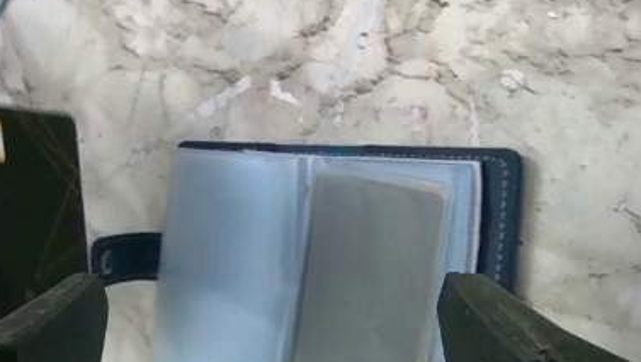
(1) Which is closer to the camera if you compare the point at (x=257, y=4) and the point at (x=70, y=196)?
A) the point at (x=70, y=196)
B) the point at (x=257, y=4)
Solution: A) the point at (x=70, y=196)
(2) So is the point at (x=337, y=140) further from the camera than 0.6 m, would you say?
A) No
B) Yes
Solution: A) No
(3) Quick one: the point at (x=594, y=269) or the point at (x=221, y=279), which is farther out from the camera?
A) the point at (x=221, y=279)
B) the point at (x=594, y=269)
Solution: A) the point at (x=221, y=279)
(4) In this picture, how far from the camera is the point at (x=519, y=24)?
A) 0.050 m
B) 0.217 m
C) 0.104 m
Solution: B) 0.217 m
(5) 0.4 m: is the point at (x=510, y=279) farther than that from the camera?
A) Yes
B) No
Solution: B) No
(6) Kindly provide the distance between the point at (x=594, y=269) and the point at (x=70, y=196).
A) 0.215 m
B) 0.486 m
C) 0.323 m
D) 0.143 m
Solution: D) 0.143 m
